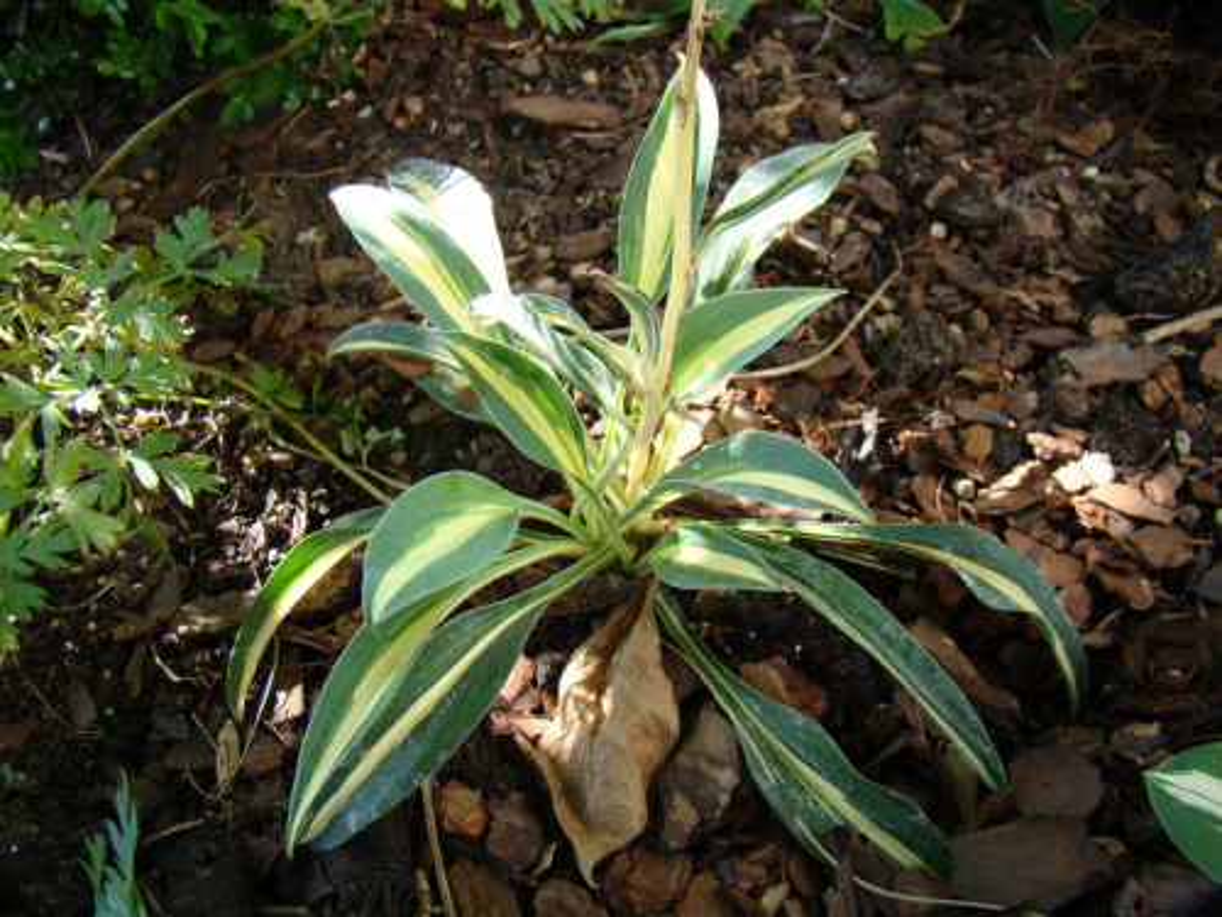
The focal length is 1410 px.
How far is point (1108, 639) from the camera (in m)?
0.42
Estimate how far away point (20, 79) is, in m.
0.52
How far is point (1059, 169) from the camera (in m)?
0.53
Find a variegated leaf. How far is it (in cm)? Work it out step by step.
Location: (976, 573)
Opposite edges: (744, 524), (1081, 641)
Apparent size = sqrt((1081 - 744)**2 + (641 - 524)**2) = 357 px
Actual size ~ 9.9 cm
Distance from the camera = focal length * actual size / apparent size = 1410 * 9.9 / 357 = 39.1 cm
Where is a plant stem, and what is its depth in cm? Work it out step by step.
Location: (199, 94)
Opposite edges: (81, 189), (355, 15)
Apparent size = sqrt((355 - 81)**2 + (189 - 15)**2) = 325 px
Actual size ~ 11.4 cm
Distance from the camera = focal length * actual size / apparent size = 1410 * 11.4 / 325 = 49.5 cm
